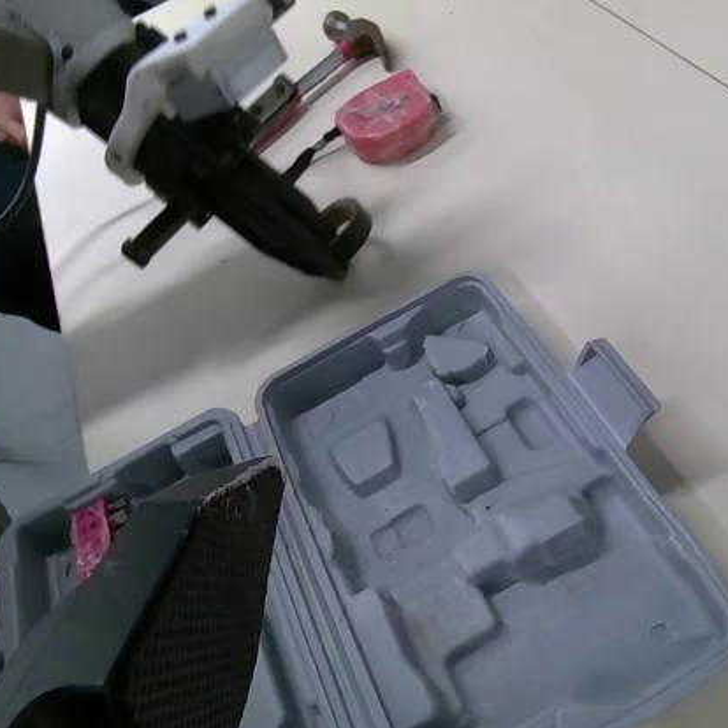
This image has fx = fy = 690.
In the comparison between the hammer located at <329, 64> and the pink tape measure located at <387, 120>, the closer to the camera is the pink tape measure.
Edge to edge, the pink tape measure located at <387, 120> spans 56mm.
